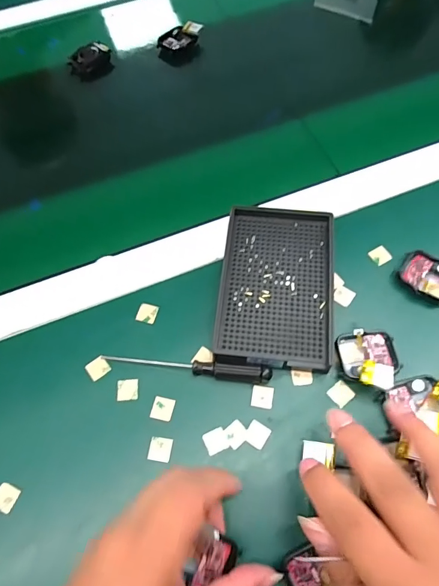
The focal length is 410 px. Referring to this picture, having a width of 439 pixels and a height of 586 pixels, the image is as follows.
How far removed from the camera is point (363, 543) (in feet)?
0.657

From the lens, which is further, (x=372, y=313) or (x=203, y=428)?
(x=372, y=313)

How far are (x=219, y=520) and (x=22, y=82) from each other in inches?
35.49

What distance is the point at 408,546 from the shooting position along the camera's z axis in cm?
19.3

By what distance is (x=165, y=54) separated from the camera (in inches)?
20.30

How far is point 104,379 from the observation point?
321 millimetres

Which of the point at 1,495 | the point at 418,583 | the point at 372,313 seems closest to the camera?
the point at 418,583

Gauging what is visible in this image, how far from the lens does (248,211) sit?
1.198 ft

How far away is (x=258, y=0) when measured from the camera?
2.469 ft

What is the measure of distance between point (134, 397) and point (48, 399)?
0.068 meters

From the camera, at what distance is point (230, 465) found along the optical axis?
11.49 inches

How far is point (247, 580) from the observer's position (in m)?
0.229

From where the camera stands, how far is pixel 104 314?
13.48 inches

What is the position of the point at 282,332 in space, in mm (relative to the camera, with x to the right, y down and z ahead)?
(49, 31, 321)

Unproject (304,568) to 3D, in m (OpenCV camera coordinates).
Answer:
(0.052, 0.170, 0.252)

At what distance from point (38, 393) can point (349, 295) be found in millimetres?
264

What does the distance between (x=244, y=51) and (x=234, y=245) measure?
1.329 ft

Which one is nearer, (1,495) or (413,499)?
(413,499)

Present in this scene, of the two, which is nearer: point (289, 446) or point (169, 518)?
point (169, 518)

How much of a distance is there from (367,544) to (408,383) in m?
0.134

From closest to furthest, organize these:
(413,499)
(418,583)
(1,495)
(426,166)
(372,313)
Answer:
1. (418,583)
2. (413,499)
3. (1,495)
4. (372,313)
5. (426,166)

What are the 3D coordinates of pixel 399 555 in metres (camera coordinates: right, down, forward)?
(0.084, 0.123, 0.191)

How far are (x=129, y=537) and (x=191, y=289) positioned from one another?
0.626 ft
